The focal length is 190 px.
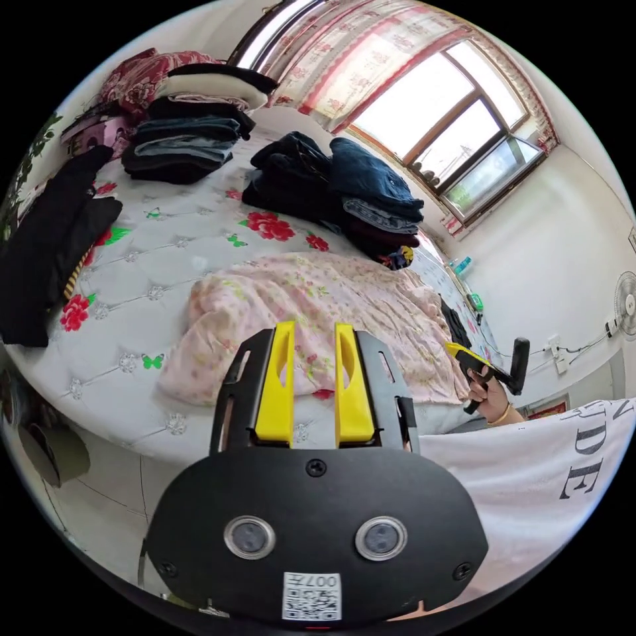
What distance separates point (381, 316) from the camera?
1.679 ft

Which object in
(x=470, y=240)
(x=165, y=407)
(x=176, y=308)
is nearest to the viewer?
(x=165, y=407)

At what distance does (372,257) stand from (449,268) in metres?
1.288

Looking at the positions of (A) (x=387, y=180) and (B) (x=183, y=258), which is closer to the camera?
(B) (x=183, y=258)

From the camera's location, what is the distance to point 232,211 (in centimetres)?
42.7

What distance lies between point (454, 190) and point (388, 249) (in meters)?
1.986

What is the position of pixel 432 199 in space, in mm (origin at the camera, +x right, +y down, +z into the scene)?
(1158, -1302, 1474)

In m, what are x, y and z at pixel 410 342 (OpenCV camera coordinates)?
(0.273, 0.056, 0.530)

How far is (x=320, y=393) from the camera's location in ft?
1.058

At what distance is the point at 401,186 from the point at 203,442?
88.6 cm

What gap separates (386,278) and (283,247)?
1.308 feet

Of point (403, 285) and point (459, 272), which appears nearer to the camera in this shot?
point (403, 285)

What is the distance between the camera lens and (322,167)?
467 mm

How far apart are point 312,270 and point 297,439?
0.361 metres

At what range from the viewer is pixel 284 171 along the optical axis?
1.381 feet

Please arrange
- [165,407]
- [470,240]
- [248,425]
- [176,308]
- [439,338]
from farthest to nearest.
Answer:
[470,240] > [439,338] > [176,308] > [165,407] > [248,425]

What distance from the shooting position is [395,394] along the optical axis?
0.250 ft

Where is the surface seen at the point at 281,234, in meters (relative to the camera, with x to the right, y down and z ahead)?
(-0.110, -0.252, 0.481)

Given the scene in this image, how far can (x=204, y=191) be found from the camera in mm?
409

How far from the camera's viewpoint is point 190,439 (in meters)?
0.187

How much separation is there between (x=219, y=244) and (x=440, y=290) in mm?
1182

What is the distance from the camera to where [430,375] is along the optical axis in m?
0.514
